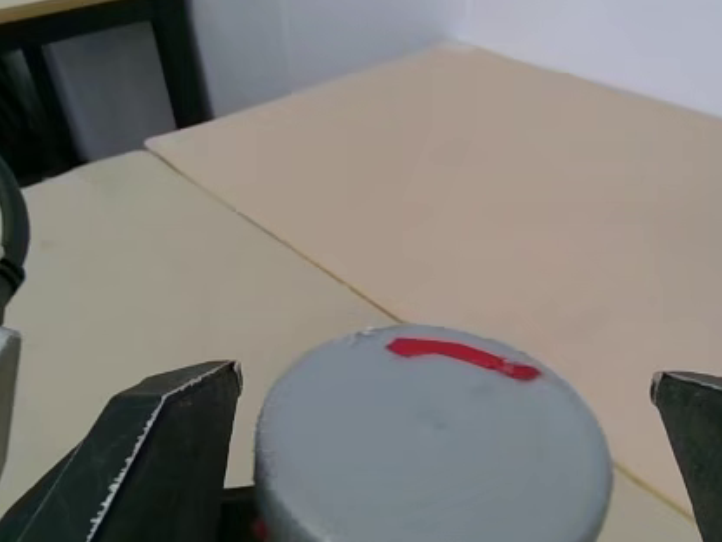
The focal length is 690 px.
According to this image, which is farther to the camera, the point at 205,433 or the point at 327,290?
the point at 327,290

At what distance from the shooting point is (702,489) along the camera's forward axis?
8.4 cm

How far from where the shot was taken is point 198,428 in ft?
0.258

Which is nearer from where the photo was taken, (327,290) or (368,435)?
(368,435)

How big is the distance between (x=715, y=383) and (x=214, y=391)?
6.4 centimetres

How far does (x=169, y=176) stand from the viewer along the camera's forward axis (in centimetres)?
58.8

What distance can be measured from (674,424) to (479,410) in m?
0.028

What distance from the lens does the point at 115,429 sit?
6.9 centimetres

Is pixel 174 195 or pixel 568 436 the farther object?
pixel 174 195

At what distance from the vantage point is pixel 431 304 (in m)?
0.409

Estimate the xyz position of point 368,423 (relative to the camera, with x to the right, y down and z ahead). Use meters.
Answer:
(0.001, 0.019, 0.084)

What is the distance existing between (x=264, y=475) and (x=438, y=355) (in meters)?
0.029

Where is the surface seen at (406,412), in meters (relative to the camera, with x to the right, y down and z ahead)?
(0.006, 0.018, 0.086)

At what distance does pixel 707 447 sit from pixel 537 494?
0.024m

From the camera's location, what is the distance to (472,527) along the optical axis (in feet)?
0.236

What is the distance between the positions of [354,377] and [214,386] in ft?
0.061

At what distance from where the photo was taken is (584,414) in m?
0.090

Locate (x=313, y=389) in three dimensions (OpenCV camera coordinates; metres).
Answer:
(-0.006, 0.016, 0.090)

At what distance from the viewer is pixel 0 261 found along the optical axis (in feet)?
0.465

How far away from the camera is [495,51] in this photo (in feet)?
2.618
